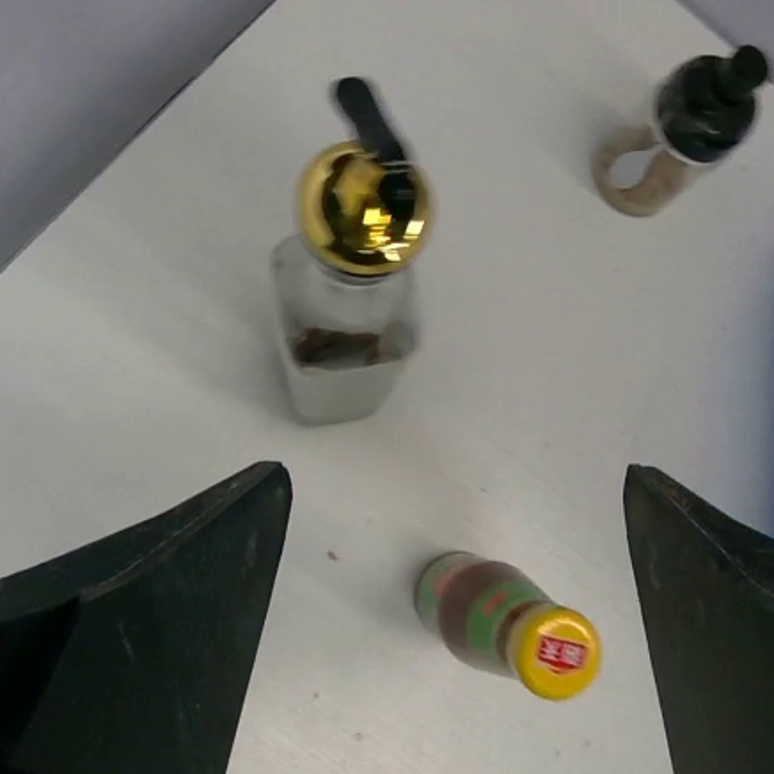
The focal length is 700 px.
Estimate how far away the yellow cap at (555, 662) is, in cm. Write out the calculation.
Physical size ≈ 3.3 cm
Endpoints: (555, 606), (555, 698)
Size in the image = 698 − 606 = 92 px
Distance = focal length × physical size / size in the image = 700 × 3.3 / 92 = 25.1 cm
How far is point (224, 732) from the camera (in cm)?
11.5
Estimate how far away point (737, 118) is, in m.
0.401
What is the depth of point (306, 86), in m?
0.453
